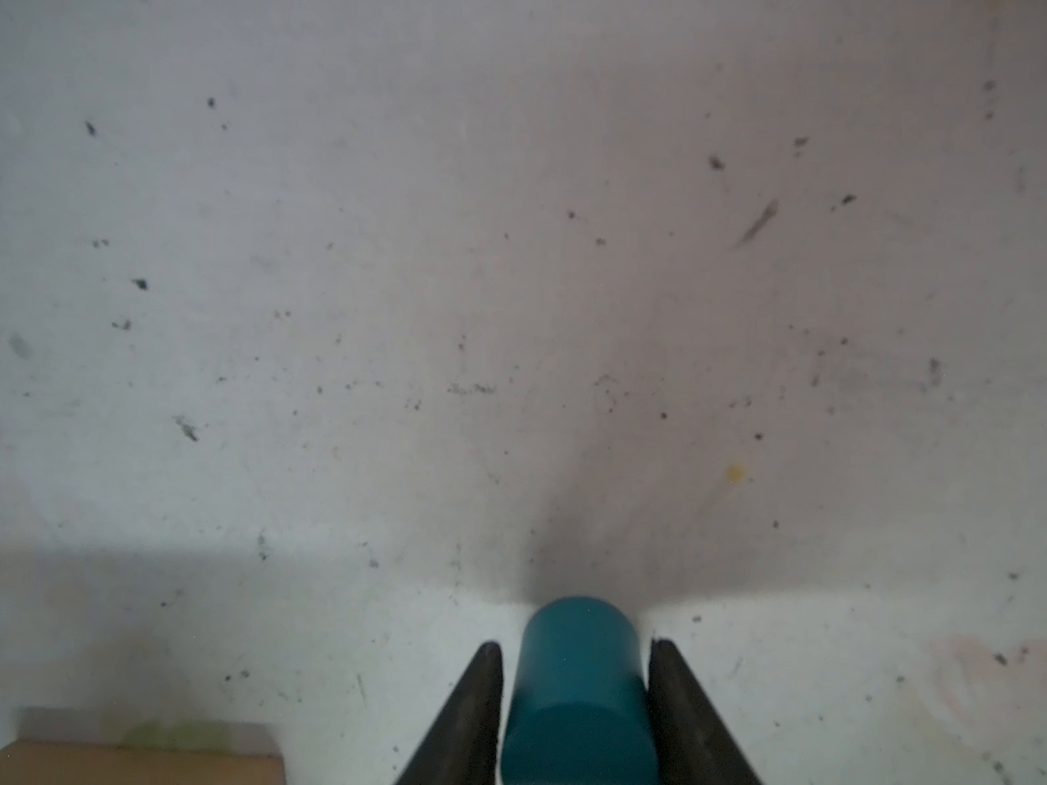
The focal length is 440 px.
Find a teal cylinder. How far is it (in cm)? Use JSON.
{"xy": [577, 729], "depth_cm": 7.9}
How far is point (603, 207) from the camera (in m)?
0.091
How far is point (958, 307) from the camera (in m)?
0.093
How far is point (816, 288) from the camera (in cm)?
9.3
